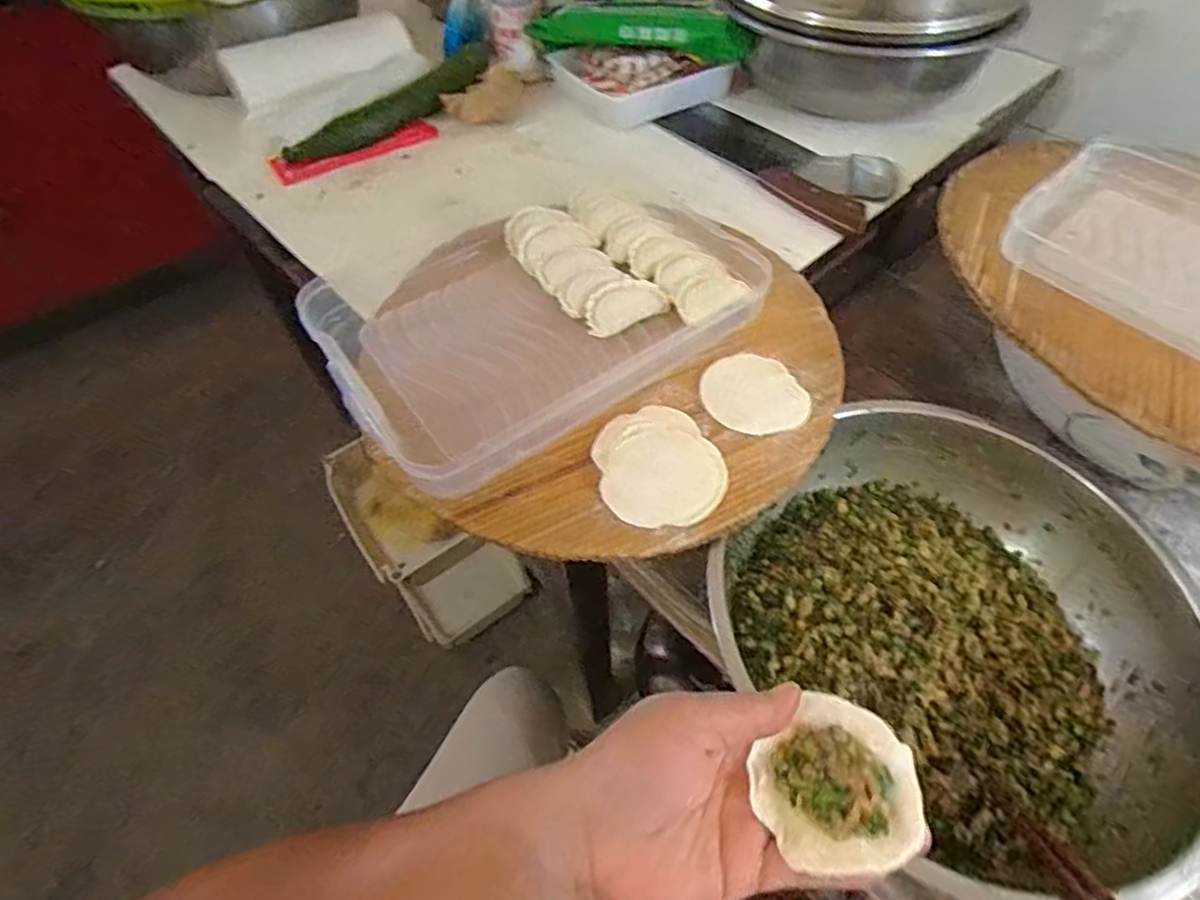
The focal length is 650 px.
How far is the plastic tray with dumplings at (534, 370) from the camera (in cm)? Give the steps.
Endpoints: (360, 430), (708, 219)
Real span ≈ 32.0 cm
Apparent span = √((708 - 360)² + (430 - 219)²) = 407 px
Depth = focal length · real span / apparent span = 650 · 32.0 / 407 = 51.1 cm
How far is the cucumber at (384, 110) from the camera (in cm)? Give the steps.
Endpoints: (287, 163), (489, 50)
Real span ≈ 26.1 cm
Apparent span = √((489 - 287)² + (163 - 50)²) = 231 px
Depth = focal length · real span / apparent span = 650 · 26.1 / 231 = 73.4 cm
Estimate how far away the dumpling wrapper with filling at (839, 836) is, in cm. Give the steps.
Endpoints: (837, 697), (837, 880)
Real span ≈ 7.9 cm
Apparent span = 880 - 697 = 183 px
Depth = focal length · real span / apparent span = 650 · 7.9 / 183 = 28.1 cm
